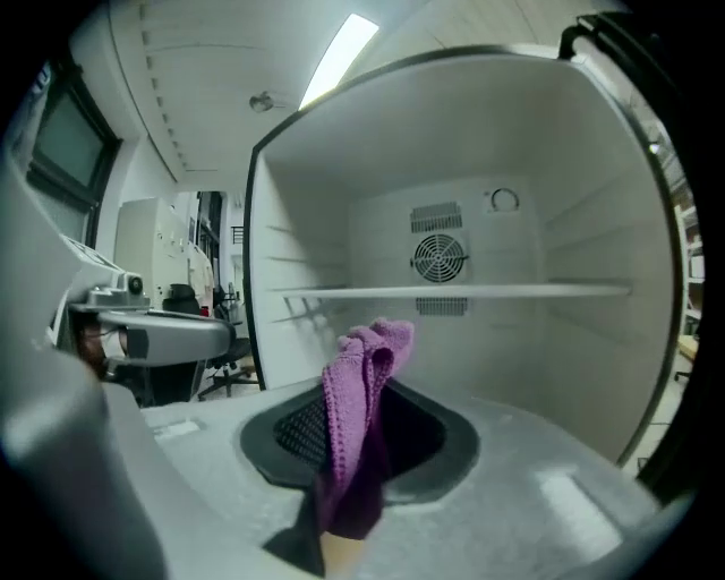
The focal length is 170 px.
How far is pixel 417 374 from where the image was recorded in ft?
0.99

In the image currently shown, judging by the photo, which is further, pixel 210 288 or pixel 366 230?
pixel 210 288

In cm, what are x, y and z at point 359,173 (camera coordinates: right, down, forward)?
(-0.8, -18.7, 24.3)

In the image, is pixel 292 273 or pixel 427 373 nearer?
pixel 292 273

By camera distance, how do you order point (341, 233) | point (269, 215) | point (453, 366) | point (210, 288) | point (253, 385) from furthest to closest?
point (210, 288) → point (253, 385) → point (341, 233) → point (453, 366) → point (269, 215)

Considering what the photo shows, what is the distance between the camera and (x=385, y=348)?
0.09 metres

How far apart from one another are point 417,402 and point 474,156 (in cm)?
30.1

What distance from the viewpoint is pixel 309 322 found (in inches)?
9.83

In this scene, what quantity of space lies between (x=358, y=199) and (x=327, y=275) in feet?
0.57

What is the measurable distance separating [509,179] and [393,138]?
20.3cm

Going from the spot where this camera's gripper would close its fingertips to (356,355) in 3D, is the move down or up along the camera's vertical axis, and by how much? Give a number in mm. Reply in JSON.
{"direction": "up", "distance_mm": 19}

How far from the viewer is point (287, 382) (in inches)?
8.13

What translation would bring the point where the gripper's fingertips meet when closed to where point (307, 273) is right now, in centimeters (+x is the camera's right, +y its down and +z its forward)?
(-7.8, -7.9, 14.3)

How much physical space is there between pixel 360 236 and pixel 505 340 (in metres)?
0.33

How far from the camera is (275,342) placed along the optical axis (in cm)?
19.8

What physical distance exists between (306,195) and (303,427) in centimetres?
28.3

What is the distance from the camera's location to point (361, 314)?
34.8cm

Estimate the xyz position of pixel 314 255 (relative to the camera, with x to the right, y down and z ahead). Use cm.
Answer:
(-7.9, -5.6, 26.1)

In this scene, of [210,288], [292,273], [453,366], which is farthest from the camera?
[210,288]

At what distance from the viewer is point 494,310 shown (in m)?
0.24

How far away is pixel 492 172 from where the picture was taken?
20.5cm

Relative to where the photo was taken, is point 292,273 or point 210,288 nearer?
point 292,273

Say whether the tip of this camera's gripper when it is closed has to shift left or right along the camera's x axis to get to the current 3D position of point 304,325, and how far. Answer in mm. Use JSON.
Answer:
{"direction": "left", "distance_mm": 81}

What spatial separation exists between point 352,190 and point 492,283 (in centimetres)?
29.1

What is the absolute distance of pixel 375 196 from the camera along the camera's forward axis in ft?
1.04

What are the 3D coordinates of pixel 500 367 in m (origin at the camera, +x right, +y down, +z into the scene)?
(0.230, 0.130, 0.231)

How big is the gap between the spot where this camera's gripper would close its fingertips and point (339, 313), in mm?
212
